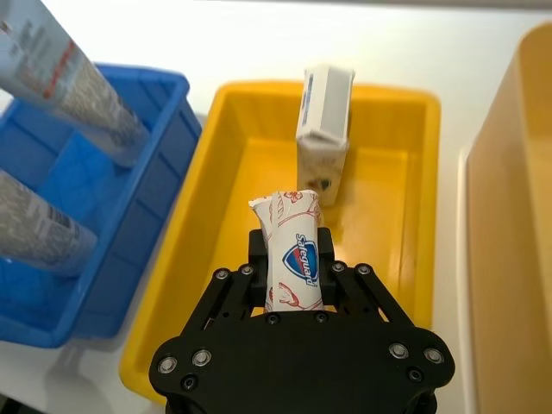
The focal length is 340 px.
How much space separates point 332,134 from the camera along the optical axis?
21.0cm

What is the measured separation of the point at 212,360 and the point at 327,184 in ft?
0.570

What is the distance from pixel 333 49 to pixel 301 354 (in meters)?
0.371

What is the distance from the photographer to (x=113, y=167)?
367mm

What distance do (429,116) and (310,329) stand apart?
7.75 inches

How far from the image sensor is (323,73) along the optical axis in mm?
224

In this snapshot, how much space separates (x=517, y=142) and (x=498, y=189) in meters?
0.037

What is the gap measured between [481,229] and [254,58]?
1.016 ft

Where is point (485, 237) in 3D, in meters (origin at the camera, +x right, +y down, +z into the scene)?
(0.144, 0.022, 0.232)

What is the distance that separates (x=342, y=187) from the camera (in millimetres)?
309

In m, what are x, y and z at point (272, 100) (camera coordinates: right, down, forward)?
(-0.004, -0.089, 0.286)

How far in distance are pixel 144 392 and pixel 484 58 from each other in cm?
43.1

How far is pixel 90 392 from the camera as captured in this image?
27.6 cm

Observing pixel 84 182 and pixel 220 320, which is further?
pixel 84 182

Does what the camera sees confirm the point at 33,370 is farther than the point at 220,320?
Yes

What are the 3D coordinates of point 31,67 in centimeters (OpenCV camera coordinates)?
(-17.0, -9.5, 23.2)

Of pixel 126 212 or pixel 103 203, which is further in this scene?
pixel 103 203

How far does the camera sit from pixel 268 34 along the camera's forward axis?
1.374 ft

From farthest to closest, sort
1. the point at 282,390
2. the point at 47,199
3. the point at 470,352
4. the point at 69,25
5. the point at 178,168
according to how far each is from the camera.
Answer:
the point at 69,25 > the point at 47,199 > the point at 178,168 > the point at 470,352 > the point at 282,390

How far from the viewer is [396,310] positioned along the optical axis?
13.9 cm

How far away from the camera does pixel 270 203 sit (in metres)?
0.173

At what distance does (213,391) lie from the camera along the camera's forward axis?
0.323 feet

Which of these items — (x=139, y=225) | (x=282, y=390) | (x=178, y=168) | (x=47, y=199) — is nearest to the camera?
(x=282, y=390)
